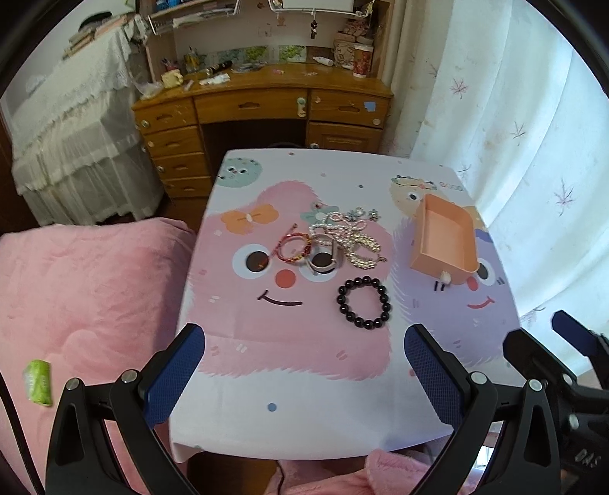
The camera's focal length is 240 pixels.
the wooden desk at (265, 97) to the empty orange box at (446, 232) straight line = 83.8 centimetres
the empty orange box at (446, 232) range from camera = 45.8 centimetres
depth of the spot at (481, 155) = 45.3 centimetres
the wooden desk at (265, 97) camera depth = 83.2 centimetres
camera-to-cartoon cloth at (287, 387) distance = 28.9 centimetres
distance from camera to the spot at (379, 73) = 90.7 centimetres
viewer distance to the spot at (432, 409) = 26.4 centimetres
